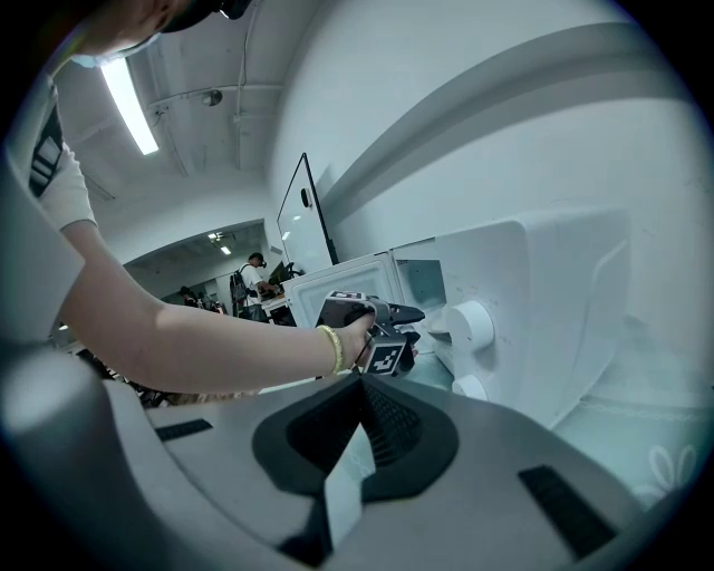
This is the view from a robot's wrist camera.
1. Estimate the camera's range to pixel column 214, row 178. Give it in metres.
It's roughly 2.071 metres from the lens.
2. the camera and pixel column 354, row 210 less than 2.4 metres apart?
yes
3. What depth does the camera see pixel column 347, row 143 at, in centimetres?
It's about 75.0 centimetres away.
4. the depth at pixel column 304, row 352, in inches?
Depth: 7.1 inches.
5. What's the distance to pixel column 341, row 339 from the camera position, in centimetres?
21.2 centimetres or so.
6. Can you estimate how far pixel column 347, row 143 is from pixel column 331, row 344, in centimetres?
About 100.8 centimetres apart.
